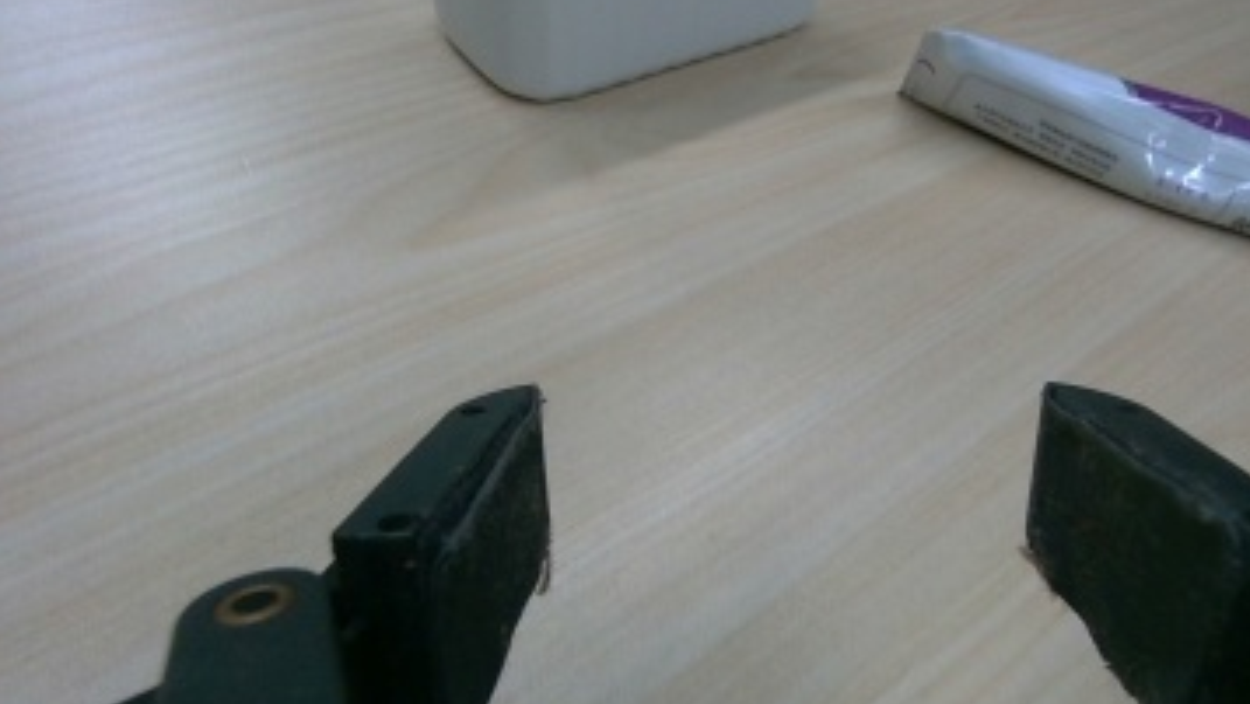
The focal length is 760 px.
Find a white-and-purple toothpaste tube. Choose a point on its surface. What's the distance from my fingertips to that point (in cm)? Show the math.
Where the fingertips would meet: pixel (796, 429), depth ≈ 11.4 cm
White-and-purple toothpaste tube: pixel (1146, 141), depth ≈ 26.3 cm
Forward = object depth - fingertip depth = 26.3 - 11.4 = 14.9 cm
Right of the fingertips ≈ 13.5 cm
Down from the fingertips ≈ -9.0 cm
Straight-line distance = √(forward² + right² + down²) = √(14.9² + 13.5² + (-9.0)²) = 22.0 cm
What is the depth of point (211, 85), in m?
0.23
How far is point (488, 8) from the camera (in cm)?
23.0
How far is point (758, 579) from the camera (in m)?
0.17
